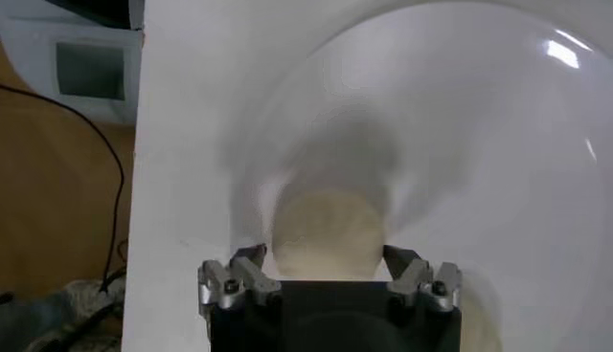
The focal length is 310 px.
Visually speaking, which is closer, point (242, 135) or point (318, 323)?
point (318, 323)

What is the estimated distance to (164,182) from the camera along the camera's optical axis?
252mm

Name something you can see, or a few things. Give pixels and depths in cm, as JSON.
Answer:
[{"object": "plate", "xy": [478, 144], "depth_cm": 23.7}]

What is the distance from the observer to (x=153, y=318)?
0.26 m

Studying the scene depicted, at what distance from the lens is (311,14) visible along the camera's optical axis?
239mm

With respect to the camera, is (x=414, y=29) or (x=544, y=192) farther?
(x=544, y=192)

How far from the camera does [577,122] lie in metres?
0.23

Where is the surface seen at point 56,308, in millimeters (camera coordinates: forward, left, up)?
(943, 770, -398)

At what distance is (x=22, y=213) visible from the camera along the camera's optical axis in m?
1.01

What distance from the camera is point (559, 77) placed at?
0.22 m

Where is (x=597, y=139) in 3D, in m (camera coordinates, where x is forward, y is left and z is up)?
(0.229, -0.211, 0.028)

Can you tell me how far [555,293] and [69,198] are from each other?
123.5cm

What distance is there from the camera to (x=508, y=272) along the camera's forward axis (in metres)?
0.24

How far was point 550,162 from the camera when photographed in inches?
9.29

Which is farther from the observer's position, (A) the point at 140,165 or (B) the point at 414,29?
(A) the point at 140,165

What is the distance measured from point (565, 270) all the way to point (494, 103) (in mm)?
142

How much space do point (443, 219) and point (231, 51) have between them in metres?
0.21

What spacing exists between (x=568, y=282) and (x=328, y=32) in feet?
0.89
